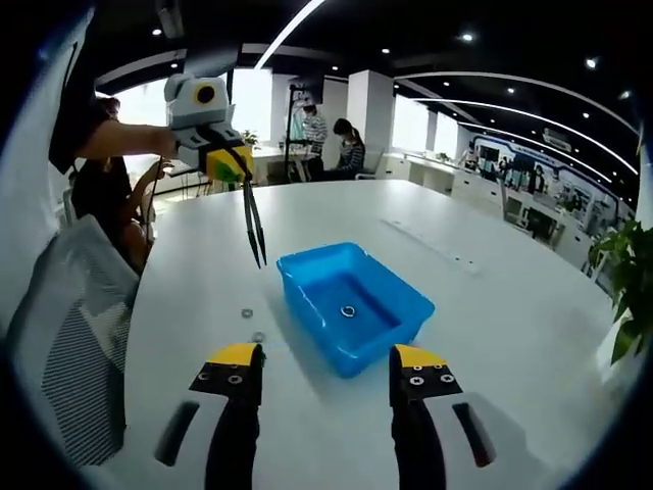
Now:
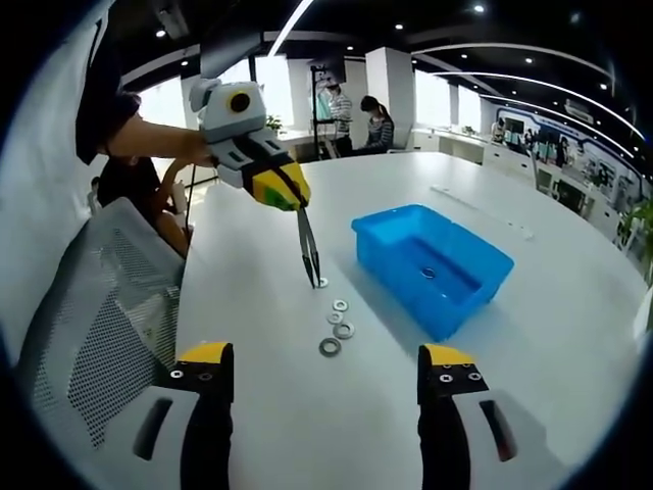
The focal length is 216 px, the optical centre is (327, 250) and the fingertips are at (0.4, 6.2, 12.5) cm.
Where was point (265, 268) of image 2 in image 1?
[208, 293]
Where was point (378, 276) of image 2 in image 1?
[296, 312]
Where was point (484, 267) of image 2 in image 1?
[405, 309]
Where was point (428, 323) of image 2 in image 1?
[334, 361]
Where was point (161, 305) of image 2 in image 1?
[116, 320]
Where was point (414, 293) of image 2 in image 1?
[321, 333]
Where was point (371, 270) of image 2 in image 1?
[291, 305]
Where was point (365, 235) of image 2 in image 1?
[288, 273]
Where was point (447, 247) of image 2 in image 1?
[372, 286]
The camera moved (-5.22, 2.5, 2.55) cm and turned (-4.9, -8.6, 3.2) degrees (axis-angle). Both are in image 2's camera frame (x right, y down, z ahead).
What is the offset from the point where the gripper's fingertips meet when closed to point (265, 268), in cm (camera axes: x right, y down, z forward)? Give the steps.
Same point in image 1: (208, 293)
Lens distortion: too large to triangulate
Depth by eye ≈ 28.0 cm
Right of the camera ≈ -8.2 cm
Down from the camera ≈ 2.5 cm
Offset = (right, down, depth) - fingertips = (-8.2, 2.5, 28.0) - (0.4, 6.2, 12.5) = (-8.6, -3.7, 15.5) cm
Is that point where the fingertips would close? no
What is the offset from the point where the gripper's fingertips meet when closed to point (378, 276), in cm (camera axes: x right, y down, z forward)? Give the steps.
Same point in image 1: (296, 312)
Lens distortion: small
With the camera's turn undone = (296, 312) rotated by (4.9, 8.6, -3.2) degrees = (332, 293)
Parallax in x = 332 - 378 = -46 px
Pixels from centre = 332 - 327 = 5 px
Depth = (focal length × move right - pixels from centre × move ahead) / parallax = (216 × (-5.22) - 5 × 2.55) / (-46) = (-1127.52 - 12.75) / (-46) = -1140.27 / (-46) = 24.8 cm
Right of the camera = (x - centre x) × depth / focal length = (378 - 327) × 24.8 / 216 = 5.9 cm
Down from the camera = (y - centre y) × depth / focal length = (276 - 250) × 24.8 / 216 = 3.0 cm
Offset = (right, down, depth) - fingertips = (5.9, 3.0, 24.8) - (0.4, 6.2, 12.5) = (5.5, -3.2, 12.3) cm
Is that point where the fingertips would close? no
